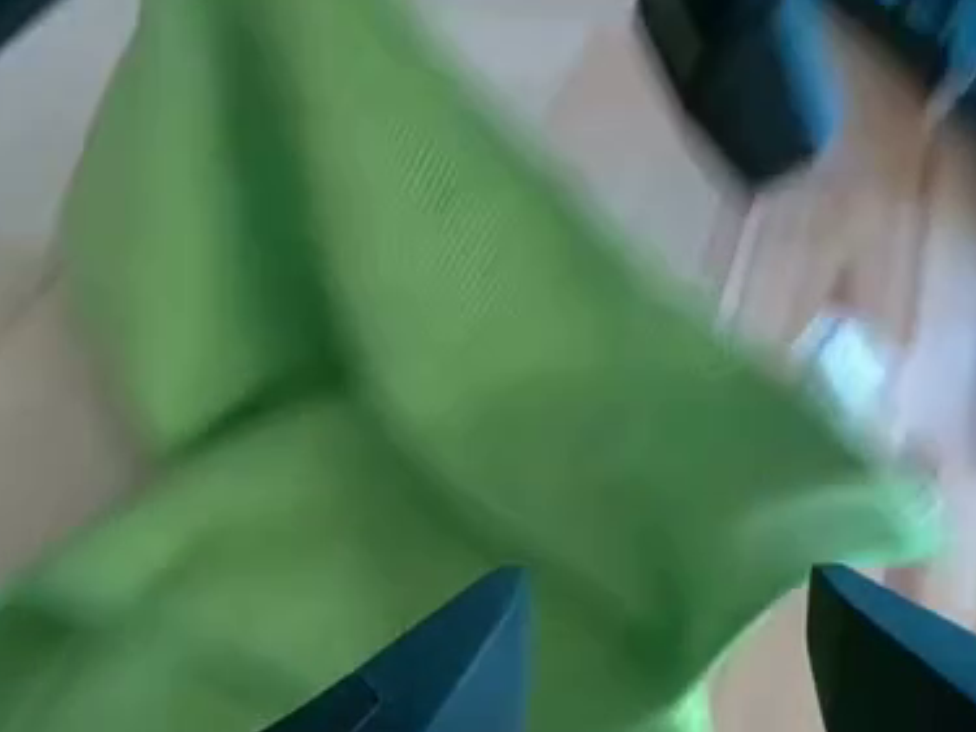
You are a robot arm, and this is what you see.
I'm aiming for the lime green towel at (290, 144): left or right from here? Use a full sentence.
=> With the gripper as reference, the lime green towel at (290, 144) sits to the left.
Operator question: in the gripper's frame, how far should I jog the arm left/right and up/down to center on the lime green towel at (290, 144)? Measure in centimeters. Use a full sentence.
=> The sideways and vertical offset from the gripper's axis to the lime green towel at (290, 144) is 6.9 cm to the left and 5.5 cm up.
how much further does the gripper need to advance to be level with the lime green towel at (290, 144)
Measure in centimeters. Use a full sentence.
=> In the pointing direction, the distance still to close between the jaws and the lime green towel at (290, 144) is 7.6 cm.
